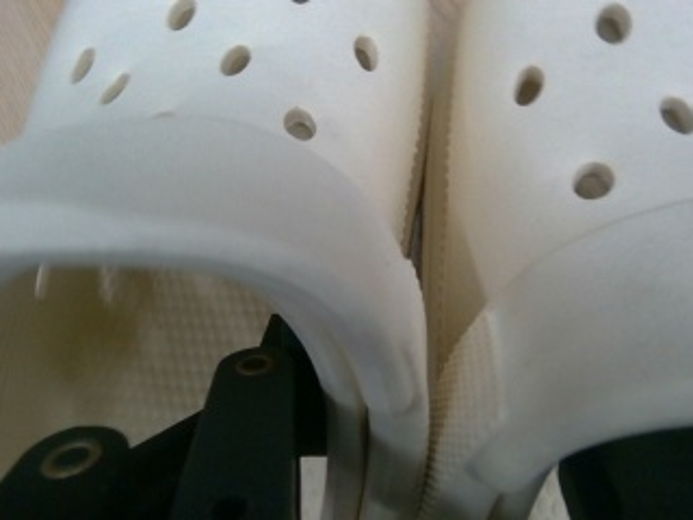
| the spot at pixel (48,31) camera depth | 18.9cm |
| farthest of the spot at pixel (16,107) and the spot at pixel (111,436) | The spot at pixel (16,107) |
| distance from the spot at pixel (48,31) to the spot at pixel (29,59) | 1.4cm |
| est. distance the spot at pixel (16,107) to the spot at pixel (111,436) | 17.4cm |
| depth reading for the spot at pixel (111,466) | 5.8cm |
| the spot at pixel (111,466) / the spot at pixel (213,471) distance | 1.4cm |
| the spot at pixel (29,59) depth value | 18.8cm |
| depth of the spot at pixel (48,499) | 5.4cm |
